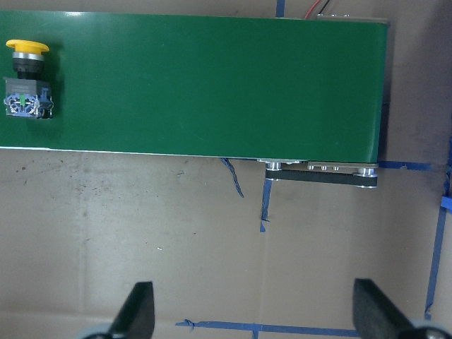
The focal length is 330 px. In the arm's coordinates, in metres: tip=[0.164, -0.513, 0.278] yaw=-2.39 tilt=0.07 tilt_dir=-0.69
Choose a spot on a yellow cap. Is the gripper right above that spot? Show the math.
Yellow cap: pixel (24, 46)
Going straight down, the gripper lands at: (239, 203)
Error right in the picture ≈ -0.224 m
Error up in the picture ≈ 0.185 m
Picture right, in the arm's axes = (cos(yaw), sin(yaw)) = (cos(-2.39), sin(-2.39)) = (-0.731, -0.683)
Picture up, in the arm's axes = (-sin(yaw), cos(yaw)) = (0.683, -0.731)
Move = error right × picture right + error up × picture up = -0.224 × (-0.731, -0.683) + 0.185 × (0.683, -0.731) = (0.290, 0.018) m
Goal = tip + move = (0.164, -0.513) + (0.290, 0.018) = (0.454, -0.495) m
Distance to move = √(0.290² + 0.018²) = 0.291 m
Lined up (within 0.02 m)? 0.291 ≥ 0.02, so no
